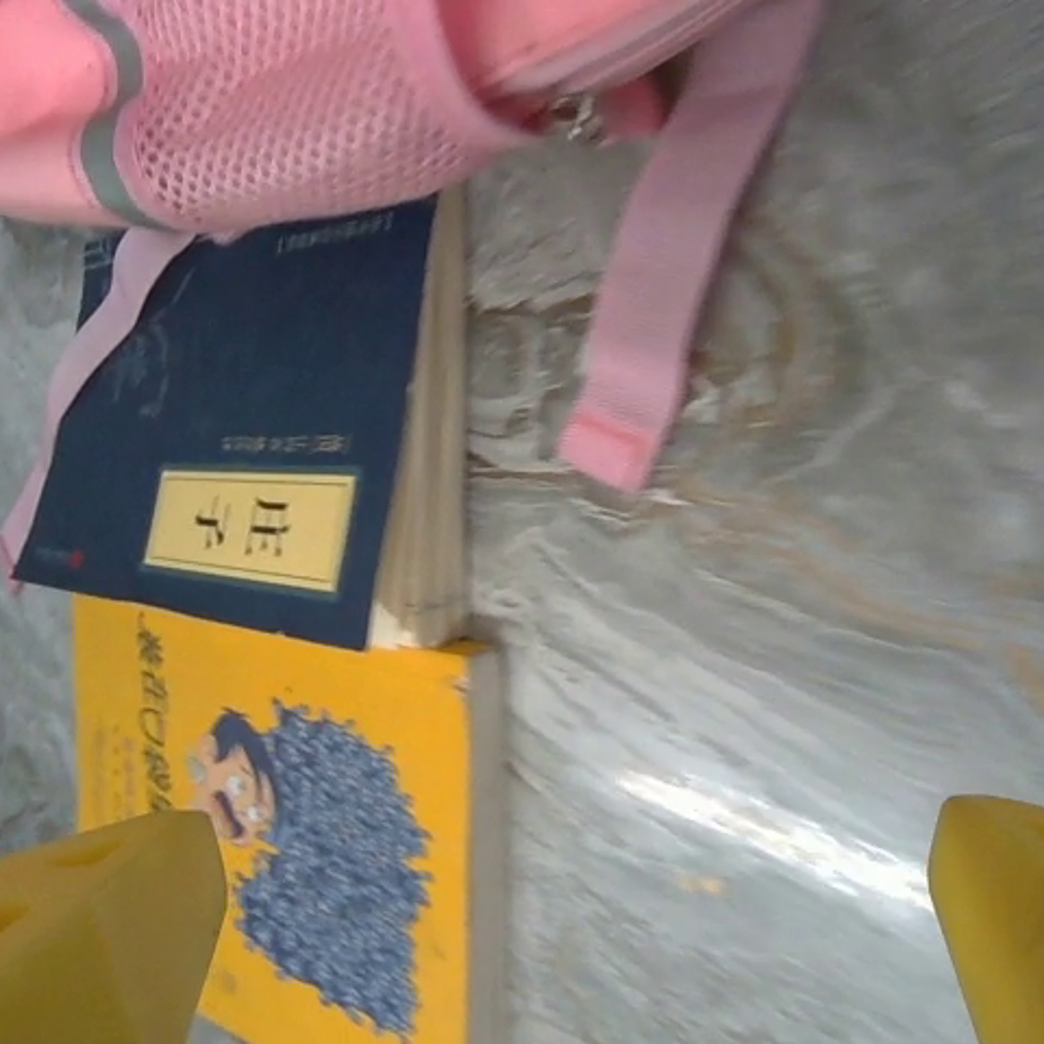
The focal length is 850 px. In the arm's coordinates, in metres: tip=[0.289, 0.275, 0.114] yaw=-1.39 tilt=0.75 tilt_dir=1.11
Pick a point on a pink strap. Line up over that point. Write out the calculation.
Pink strap: at (673, 262)
Spot straight below the gripper: (864, 682)
Offset right in the picture ≈ -0.038 m
Offset up in the picture ≈ 0.091 m
Picture right, in the arm's axes = (cos(yaw), sin(yaw)) = (cos(-1.39), sin(-1.39)) = (0.180, -0.984)
Picture up, in the arm's axes = (-sin(yaw), cos(yaw)) = (0.984, 0.180)
Move = offset right · picture right + offset up · picture up = -0.038 · (0.180, -0.984) + 0.091 · (0.984, 0.180) = (0.083, 0.054) m
Target = tip + move = (0.289, 0.275) + (0.083, 0.054) = (0.372, 0.329) m
Distance to move = √(0.083² + 0.054²) = 0.099 m
Lined up to begin with (within 0.02 m)? 0.099 ≥ 0.02, so no
